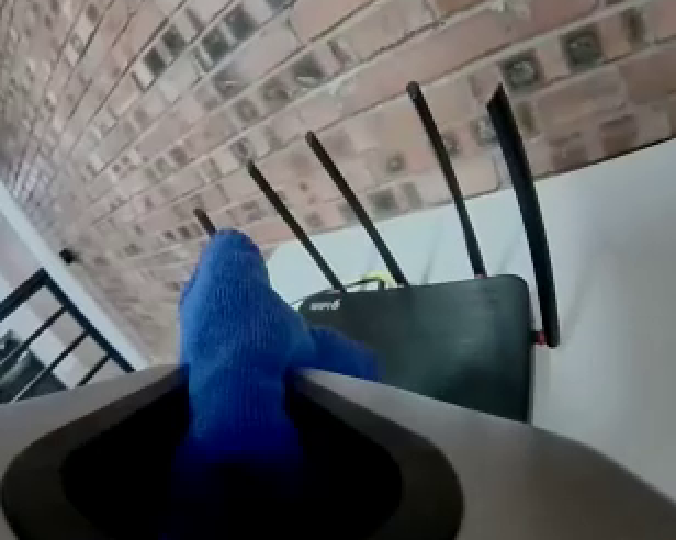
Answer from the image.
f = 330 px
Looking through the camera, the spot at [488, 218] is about 0.471 meters away.
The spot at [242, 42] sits 0.434 meters from the camera.
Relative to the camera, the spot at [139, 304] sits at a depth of 1.412 meters.
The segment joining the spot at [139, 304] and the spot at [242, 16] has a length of 1.418 meters.
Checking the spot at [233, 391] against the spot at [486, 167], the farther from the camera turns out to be the spot at [486, 167].
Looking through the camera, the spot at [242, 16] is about 0.402 meters away.
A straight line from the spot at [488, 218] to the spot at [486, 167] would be 0.076 meters long.
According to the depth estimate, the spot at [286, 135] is 0.538 meters from the camera.
